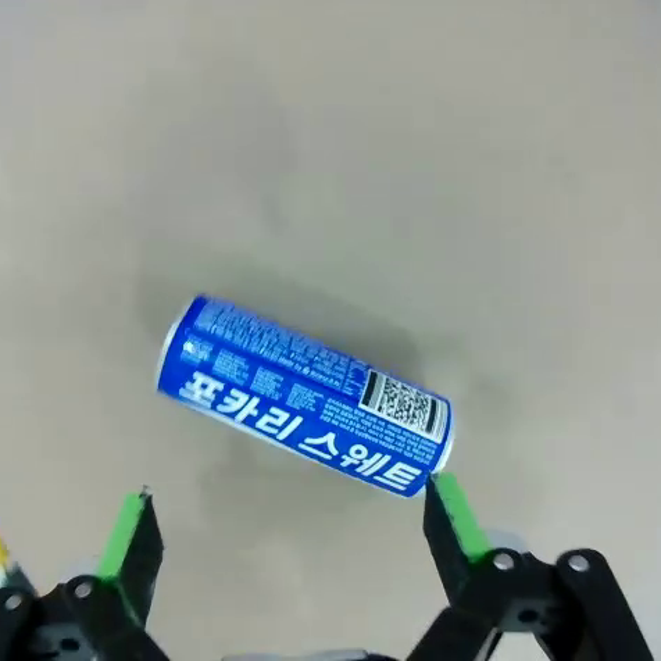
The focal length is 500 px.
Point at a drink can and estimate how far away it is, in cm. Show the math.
Position in the image: (306, 414)
Edge pixels: (167, 336), (447, 458)
Size in the image = √((447 - 167)² + (458 - 336)²) = 305 px
Actual size ≈ 12.9 cm
Depth = focal length × actual size / size in the image = 500 × 12.9 / 305 = 21.1 cm
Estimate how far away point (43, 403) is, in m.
0.260
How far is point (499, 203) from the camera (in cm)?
24.9
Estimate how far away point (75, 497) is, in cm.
26.4
